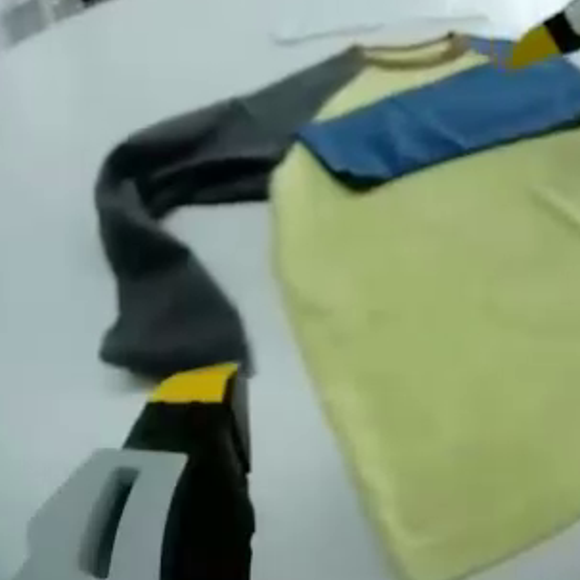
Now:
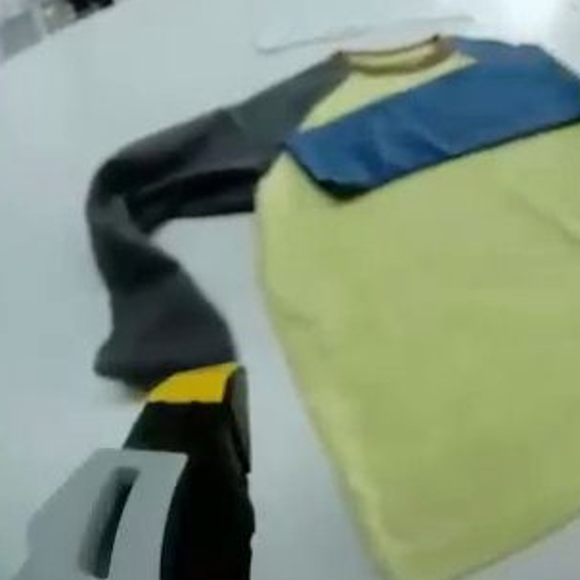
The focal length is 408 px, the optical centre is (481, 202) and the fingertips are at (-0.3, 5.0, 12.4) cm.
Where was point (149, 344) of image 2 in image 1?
[157, 333]
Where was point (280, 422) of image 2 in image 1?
[294, 415]
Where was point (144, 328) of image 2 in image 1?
[153, 316]
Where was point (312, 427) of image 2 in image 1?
[326, 421]
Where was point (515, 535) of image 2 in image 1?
[526, 531]
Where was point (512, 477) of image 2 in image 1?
[523, 473]
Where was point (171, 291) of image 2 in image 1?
[182, 279]
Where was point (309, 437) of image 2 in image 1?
[322, 430]
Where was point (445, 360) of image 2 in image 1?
[459, 354]
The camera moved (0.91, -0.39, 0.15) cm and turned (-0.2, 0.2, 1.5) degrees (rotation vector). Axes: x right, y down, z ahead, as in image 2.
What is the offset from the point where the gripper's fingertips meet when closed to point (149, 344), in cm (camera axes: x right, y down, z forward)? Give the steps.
In image 1: (157, 333)
Lens distortion: too large to triangulate
Depth by eye ≈ 15.3 cm
Right of the camera ≈ -17.8 cm
Down from the camera ≈ 7.6 cm
From the fingertips = (right, down, depth) - fingertips = (-17.8, 7.6, 15.3) - (-0.3, 5.0, 12.4) = (-17.5, 2.6, 2.9) cm
Between the fingers? no
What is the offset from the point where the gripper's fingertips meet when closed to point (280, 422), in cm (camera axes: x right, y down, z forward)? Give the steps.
In image 1: (294, 415)
Lens distortion: too large to triangulate
Depth by eye ≈ 15.4 cm
Right of the camera ≈ -9.5 cm
Down from the camera ≈ 10.3 cm
From the fingertips = (right, down, depth) - fingertips = (-9.5, 10.3, 15.4) - (-0.3, 5.0, 12.4) = (-9.2, 5.3, 3.0) cm
Between the fingers? no
